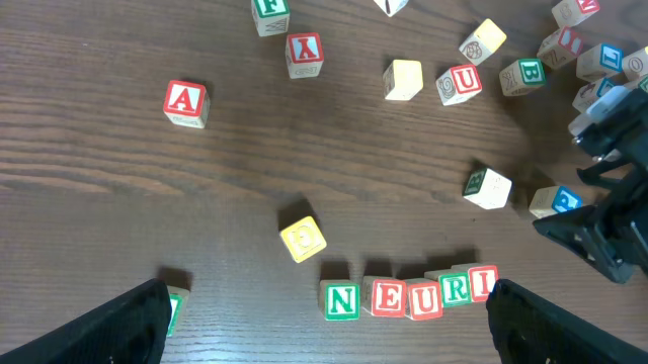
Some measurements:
[request] As a diptych made by cutting this image in two, which panel shows the blue-lettered cube at (x=557, y=200), right or left?
[reply] right
[request] To move the yellow-faced cube at (x=487, y=38) onto the spot of the yellow-sided cube at (x=302, y=238) by the shortest path, which way does it go in the image, right or left?
[reply] left
[request] With y measured upward from the image's bottom edge, which of the yellow-faced cube at (x=487, y=38) or the blue-lettered cube at (x=557, y=200) comes first when sorting by y descending?
[reply] the yellow-faced cube
[request] Does moving the blue-lettered cube at (x=557, y=200) a short way to the right in the image take it farther from the yellow-sided cube at (x=302, y=238)?
[reply] yes
[request] Cropping slivers off the image's lower edge, which object is lost sooner, the yellow-faced cube at (x=487, y=38) or the blue-lettered cube at (x=557, y=200)?
[reply] the blue-lettered cube
[request] Which edge of the image, right or left, is the gripper closer to than the yellow-faced cube at (x=487, y=38) is?
[reply] left
